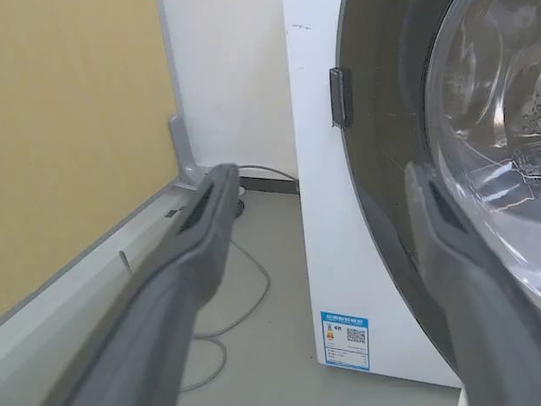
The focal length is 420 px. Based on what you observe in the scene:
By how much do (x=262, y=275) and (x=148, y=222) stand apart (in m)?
0.388

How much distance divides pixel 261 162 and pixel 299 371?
0.612m

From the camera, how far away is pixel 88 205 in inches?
38.78

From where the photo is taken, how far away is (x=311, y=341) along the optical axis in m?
0.783

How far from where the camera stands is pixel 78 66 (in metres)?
0.886

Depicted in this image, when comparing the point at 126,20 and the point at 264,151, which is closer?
the point at 126,20

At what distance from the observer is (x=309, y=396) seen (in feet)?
2.285

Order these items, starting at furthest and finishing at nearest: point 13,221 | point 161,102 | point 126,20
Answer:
point 161,102 → point 126,20 → point 13,221

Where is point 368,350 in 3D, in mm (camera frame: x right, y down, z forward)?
(144, 217, 642)

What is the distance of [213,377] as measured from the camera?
765 millimetres

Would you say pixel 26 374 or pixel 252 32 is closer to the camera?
pixel 26 374

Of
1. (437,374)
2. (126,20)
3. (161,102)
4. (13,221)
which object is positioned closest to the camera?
(437,374)

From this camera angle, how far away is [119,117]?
1005mm

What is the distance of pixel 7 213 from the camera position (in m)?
0.829

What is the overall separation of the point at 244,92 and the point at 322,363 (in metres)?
0.688

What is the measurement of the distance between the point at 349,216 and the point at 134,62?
0.723 metres

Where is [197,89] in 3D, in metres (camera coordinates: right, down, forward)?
(-0.196, -0.304, 1.148)

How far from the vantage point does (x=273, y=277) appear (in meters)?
0.942

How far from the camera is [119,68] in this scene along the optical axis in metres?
0.975

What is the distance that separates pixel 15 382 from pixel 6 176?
1.187ft

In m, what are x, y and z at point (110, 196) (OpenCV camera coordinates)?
(-0.363, -0.018, 1.038)

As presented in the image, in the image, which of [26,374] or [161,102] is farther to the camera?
[161,102]

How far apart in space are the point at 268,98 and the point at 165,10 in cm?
33.7
